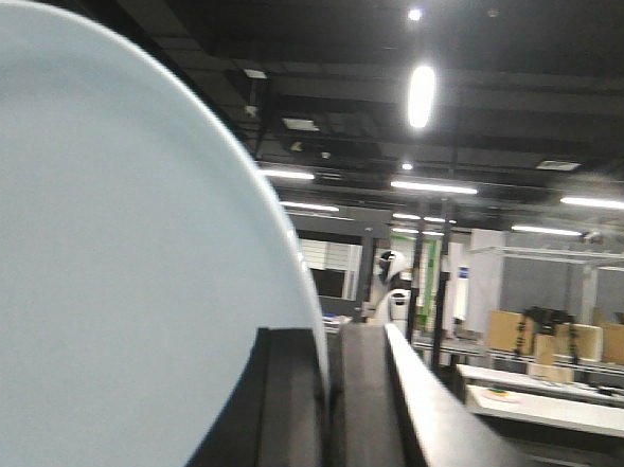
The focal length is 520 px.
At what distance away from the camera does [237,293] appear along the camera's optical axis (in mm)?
131

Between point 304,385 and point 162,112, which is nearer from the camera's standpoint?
point 304,385

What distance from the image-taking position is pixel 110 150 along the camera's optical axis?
13.9cm

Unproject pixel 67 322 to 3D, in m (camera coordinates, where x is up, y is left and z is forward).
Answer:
(-0.024, 0.066, 0.148)

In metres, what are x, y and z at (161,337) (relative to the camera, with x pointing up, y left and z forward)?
(-0.027, 0.038, 0.140)

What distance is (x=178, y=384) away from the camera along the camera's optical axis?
0.455 feet

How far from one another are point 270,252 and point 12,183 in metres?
0.079

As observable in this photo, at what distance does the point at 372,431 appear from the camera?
0.273 feet

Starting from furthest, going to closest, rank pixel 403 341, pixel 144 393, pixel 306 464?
pixel 144 393, pixel 403 341, pixel 306 464

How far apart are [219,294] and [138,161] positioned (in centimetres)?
4.0

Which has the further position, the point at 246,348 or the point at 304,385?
the point at 246,348

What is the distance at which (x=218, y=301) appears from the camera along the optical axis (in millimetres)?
134

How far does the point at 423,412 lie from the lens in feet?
0.275

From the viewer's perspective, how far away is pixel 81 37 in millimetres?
126

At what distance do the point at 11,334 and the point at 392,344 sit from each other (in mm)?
108

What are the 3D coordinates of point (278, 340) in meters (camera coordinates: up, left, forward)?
(-0.021, 0.006, 0.104)

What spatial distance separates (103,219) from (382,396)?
0.295 ft

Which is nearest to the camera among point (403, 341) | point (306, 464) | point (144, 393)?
point (306, 464)

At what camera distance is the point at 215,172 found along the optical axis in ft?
0.423

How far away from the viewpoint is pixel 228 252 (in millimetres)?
131

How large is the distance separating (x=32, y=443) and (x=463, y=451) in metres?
0.125

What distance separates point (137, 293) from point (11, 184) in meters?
0.048

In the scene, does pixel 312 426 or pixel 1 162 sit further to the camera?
pixel 1 162
